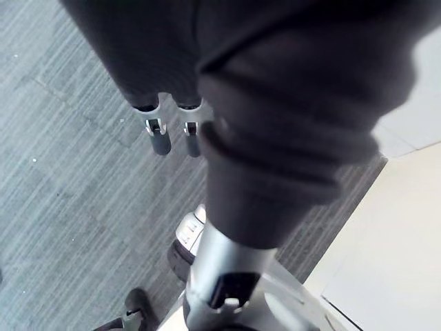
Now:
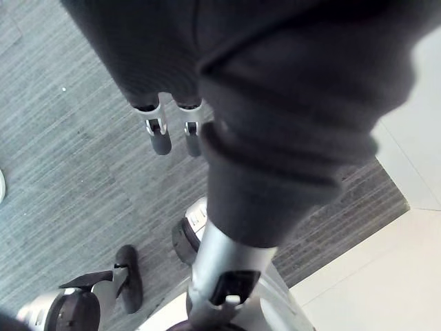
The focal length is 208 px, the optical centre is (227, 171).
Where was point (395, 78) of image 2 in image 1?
on the gripper
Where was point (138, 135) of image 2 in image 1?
[116, 178]
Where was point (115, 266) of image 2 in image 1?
[127, 314]
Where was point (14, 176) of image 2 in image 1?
[5, 258]
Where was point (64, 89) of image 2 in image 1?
[35, 160]
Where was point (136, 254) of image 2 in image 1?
[146, 295]
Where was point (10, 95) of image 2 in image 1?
out of view
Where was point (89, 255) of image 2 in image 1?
[99, 313]
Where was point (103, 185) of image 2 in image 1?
[94, 237]
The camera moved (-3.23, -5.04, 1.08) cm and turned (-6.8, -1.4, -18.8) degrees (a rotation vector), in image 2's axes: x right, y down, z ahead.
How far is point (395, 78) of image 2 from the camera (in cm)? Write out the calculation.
In image 1: it moves with the camera, so can't triangulate
Estimated depth ≈ 5.8 cm
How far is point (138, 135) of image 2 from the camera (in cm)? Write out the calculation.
In image 1: (116, 178)
Lens distortion: small
Without the rotation = (116, 178) rotated by (6.8, 1.4, 18.8) degrees = (129, 118)
Parallax in y = 118 - 135 = -17 px
Pixels from centre = 118 - 171 = -53 px
Depth = (focal length * move down - pixels from centre * move ahead) / parallax = (208 * (-5.04) - (-53) * 1.08) / (-17) = (-1048.32 - (-57.24)) / (-17) = -991.08 / (-17) = 58.3 cm
